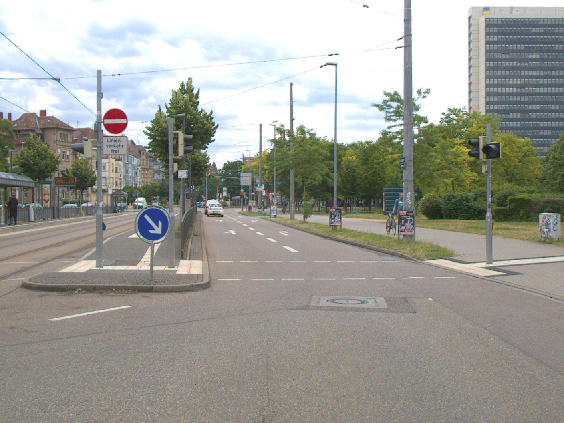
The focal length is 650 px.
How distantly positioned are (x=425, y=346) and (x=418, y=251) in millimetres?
12683

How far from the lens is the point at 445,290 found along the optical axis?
1185cm

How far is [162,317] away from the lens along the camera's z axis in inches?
351

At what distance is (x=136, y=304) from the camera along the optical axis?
32.7 feet

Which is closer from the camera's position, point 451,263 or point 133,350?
point 133,350

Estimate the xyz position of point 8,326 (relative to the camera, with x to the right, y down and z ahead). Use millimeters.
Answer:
(-3431, 1368, 8127)

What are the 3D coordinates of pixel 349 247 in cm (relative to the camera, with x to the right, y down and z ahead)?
(247, 124, 2358)

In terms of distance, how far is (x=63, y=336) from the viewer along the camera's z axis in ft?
24.7

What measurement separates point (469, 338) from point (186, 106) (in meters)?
22.5

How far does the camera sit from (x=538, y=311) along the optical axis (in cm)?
966

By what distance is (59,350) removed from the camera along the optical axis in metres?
6.74

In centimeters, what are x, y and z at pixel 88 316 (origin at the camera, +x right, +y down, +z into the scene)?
(-264, 136, 883)

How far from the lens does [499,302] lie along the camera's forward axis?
10538 millimetres

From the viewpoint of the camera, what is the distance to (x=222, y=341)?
732 centimetres

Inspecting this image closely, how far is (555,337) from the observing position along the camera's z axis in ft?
25.6

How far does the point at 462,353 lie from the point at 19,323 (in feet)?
18.0

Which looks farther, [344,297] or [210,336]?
[344,297]

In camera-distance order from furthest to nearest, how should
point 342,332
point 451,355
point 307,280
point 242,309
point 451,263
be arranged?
point 451,263, point 307,280, point 242,309, point 342,332, point 451,355

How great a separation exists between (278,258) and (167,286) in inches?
275

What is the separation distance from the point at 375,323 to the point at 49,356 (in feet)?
13.8

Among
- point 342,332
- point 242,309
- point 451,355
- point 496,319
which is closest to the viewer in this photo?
point 451,355

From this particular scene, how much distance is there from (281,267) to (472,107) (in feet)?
218

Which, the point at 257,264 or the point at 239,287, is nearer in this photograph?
the point at 239,287
